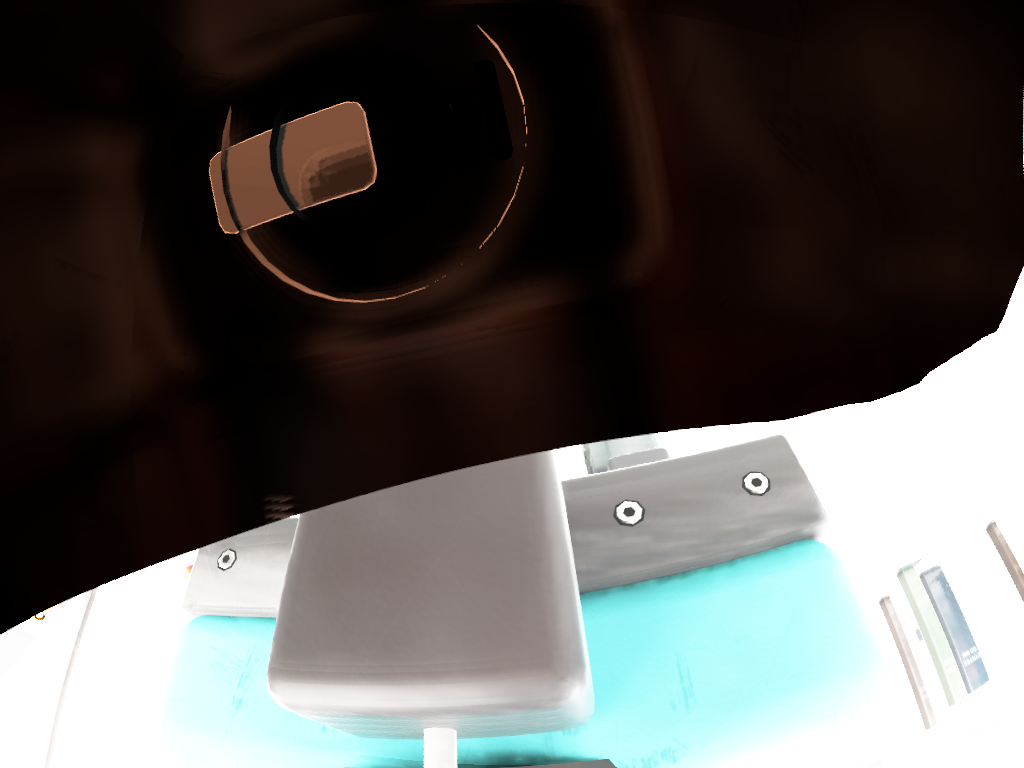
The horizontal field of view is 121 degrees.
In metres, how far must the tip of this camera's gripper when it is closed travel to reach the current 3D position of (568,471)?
0.162

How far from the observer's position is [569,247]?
0.057m

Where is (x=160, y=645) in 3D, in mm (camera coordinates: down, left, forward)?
(302, 406, 399)

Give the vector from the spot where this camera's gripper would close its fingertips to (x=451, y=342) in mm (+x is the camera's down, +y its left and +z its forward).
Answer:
(16, -3, -109)

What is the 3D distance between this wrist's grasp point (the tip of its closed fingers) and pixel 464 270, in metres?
0.100

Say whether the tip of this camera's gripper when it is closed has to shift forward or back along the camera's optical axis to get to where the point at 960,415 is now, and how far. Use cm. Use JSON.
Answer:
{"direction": "forward", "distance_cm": 160.3}

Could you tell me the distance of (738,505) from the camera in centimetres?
6.5

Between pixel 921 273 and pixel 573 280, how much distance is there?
0.142ft

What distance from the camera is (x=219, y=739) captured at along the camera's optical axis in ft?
0.158

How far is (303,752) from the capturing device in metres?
0.047

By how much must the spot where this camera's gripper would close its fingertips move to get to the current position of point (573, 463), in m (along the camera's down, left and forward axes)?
(0.071, -0.048, 0.150)

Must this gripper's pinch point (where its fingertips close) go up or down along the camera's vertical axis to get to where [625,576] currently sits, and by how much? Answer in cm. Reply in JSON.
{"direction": "down", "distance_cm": 4.7}

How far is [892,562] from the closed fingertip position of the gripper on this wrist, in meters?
4.510

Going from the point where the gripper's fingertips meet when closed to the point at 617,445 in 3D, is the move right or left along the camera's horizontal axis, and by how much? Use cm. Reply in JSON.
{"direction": "right", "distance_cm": 3.0}

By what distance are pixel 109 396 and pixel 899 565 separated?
485.5cm

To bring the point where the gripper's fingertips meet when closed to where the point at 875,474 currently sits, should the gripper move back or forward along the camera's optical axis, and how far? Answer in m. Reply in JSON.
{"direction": "forward", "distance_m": 1.829}

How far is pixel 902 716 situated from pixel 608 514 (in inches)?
315.77

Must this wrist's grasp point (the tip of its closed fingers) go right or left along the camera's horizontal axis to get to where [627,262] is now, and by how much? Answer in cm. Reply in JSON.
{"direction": "right", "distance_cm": 2.2}

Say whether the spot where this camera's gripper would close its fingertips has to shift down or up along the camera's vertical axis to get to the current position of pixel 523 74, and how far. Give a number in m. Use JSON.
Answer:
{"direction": "up", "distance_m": 0.017}

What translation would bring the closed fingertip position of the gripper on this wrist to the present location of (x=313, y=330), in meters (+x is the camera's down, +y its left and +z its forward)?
(0.013, 0.017, -0.098)
